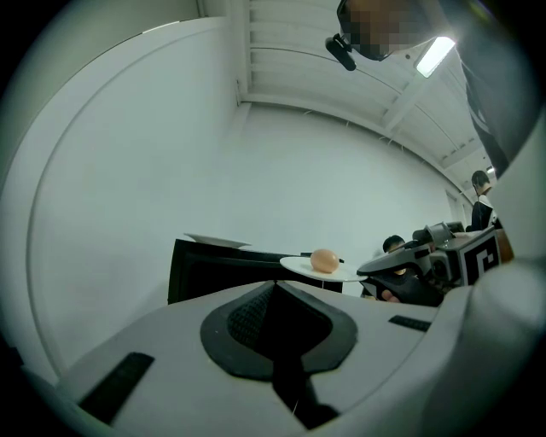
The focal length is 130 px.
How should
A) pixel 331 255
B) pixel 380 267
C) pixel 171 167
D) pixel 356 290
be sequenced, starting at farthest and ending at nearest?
1. pixel 356 290
2. pixel 171 167
3. pixel 331 255
4. pixel 380 267

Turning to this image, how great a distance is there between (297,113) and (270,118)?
1.199 ft

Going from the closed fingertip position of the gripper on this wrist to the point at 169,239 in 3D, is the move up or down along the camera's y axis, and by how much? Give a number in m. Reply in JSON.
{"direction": "down", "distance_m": 0.066}

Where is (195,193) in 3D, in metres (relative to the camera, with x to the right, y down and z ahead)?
(-0.552, -0.170, 0.815)

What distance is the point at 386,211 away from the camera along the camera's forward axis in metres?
1.179

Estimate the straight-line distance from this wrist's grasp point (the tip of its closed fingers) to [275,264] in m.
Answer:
0.167

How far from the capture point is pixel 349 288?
0.938 meters

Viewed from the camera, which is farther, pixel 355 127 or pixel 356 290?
pixel 355 127

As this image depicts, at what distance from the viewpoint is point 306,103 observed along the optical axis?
1224 millimetres

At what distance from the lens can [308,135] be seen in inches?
49.99

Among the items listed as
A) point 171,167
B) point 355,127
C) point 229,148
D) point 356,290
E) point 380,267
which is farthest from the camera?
point 355,127

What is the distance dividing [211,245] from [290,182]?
101.2cm

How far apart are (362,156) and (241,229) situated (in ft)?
5.188

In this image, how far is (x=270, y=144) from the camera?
119.4 centimetres

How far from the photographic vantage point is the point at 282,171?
1143 mm

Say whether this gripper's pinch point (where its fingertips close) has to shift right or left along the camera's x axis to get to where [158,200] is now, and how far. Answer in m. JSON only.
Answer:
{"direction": "left", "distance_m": 0.568}

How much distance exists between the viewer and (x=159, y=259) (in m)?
0.507

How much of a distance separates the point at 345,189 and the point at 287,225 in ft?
2.339

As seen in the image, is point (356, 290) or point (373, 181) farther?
point (373, 181)

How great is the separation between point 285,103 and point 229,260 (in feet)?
5.944

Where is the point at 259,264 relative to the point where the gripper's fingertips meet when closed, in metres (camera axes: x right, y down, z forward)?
(-0.039, 0.043, 0.147)

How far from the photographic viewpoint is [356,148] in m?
1.311

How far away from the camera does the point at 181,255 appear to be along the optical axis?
195 mm

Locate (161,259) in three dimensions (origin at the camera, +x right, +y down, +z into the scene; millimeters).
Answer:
(-584, 215, 525)

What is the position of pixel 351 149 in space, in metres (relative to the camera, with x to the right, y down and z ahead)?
(0.902, -0.803, 1.293)

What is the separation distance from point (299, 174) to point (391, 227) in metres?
1.184
